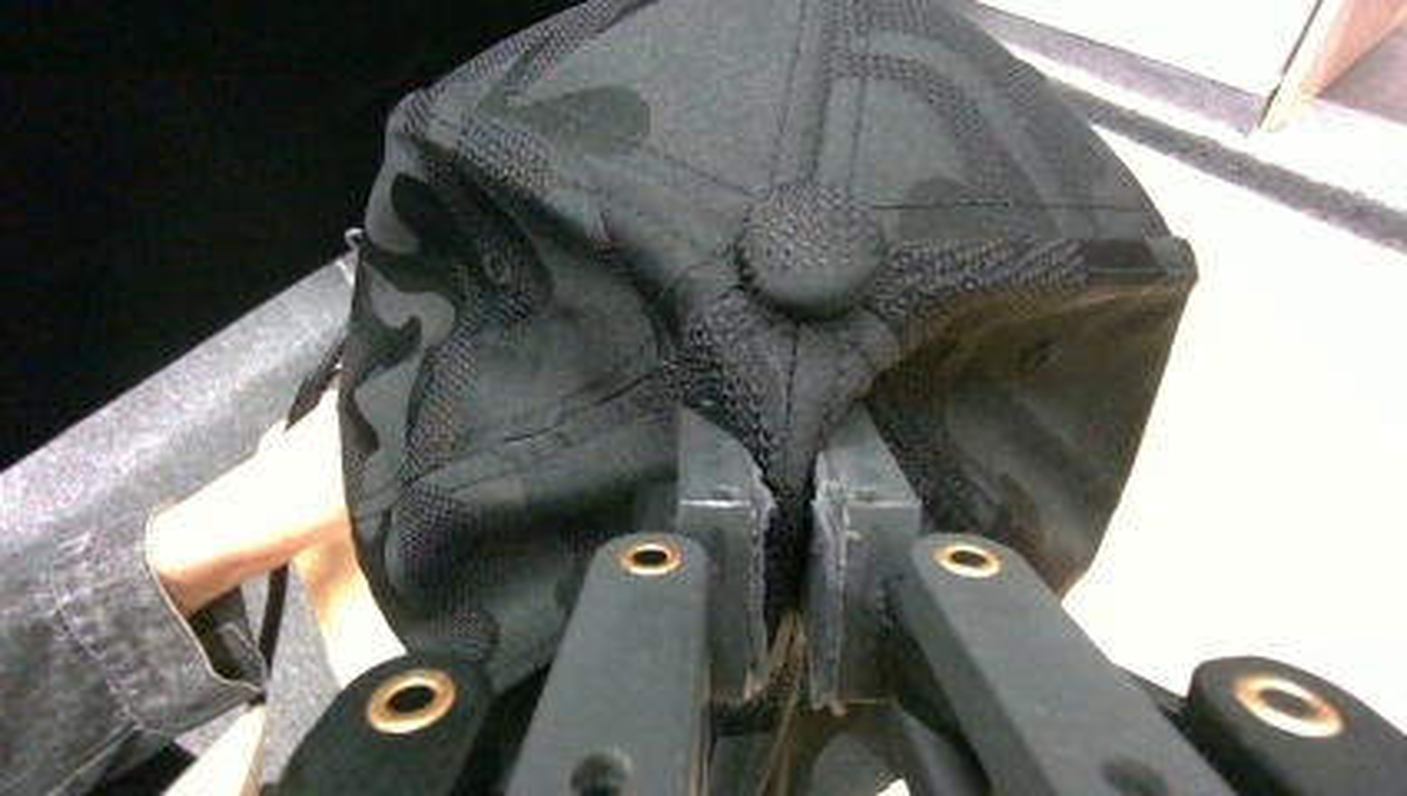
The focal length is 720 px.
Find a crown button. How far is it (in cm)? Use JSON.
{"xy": [811, 250], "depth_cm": 10.1}
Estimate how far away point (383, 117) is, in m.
1.34
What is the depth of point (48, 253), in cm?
113.6
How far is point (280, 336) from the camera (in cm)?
150.0
